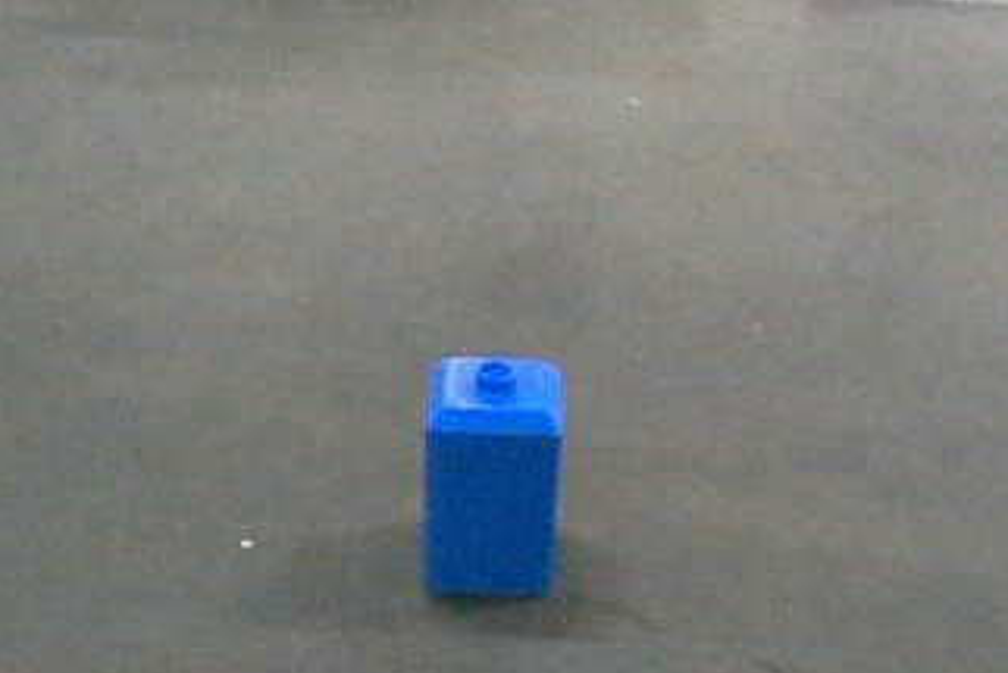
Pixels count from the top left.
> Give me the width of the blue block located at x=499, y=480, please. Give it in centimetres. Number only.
4.5
